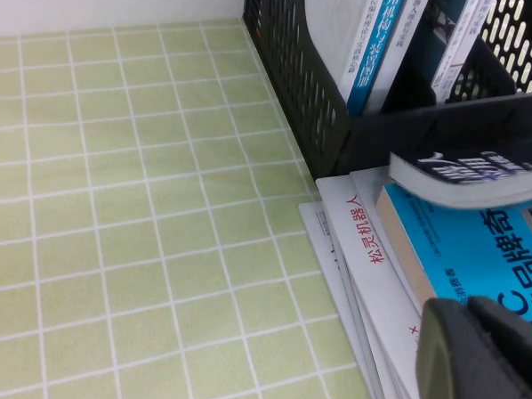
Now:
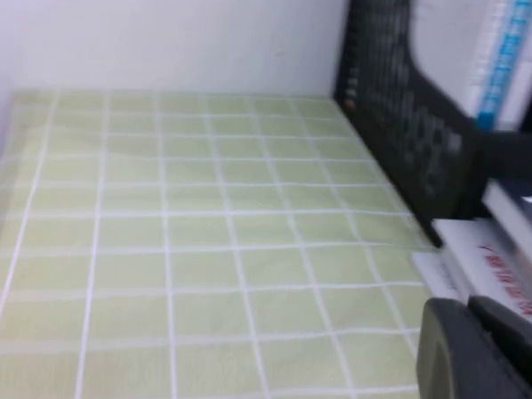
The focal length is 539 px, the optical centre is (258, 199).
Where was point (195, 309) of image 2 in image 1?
[124, 283]
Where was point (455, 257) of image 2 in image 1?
[328, 213]
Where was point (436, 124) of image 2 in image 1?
[320, 92]
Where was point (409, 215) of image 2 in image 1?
[302, 160]
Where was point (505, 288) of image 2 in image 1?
[363, 238]
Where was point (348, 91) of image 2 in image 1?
[255, 20]
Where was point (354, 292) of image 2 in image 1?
[251, 249]
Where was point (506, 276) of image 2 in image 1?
[365, 227]
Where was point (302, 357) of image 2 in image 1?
[208, 314]
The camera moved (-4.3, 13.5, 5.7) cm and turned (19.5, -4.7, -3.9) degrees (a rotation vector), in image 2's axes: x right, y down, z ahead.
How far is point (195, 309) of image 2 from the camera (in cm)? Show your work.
Same point in image 1: (124, 283)
Lens distortion: small
Corrected for the turn = (124, 283) rotated by (-19.5, 4.7, 3.9) degrees = (145, 477)
Parallax in y = 477 - 309 = 168 px
Pixels from centre = 477 - 199 = 278 px
Depth = (focal length * move down - pixels from centre * move ahead) / parallax = (539 * 13.5 - 278 * 5.7) / 168 = (7276.5 - 1584.6) / 168 = 5691.9 / 168 = 33.9 cm
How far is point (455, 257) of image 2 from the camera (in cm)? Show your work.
Same point in image 1: (328, 213)
Lens distortion: small
Corrected for the turn = (328, 213) rotated by (-19.5, 4.7, 3.9) degrees = (373, 414)
Parallax in y = 414 - 257 = 157 px
Pixels from centre = 414 - 199 = 215 px
Depth = (focal length * move down - pixels from centre * move ahead) / parallax = (539 * 13.5 - 215 * 5.7) / 157 = (7276.5 - 1225.5) / 157 = 6051 / 157 = 38.5 cm
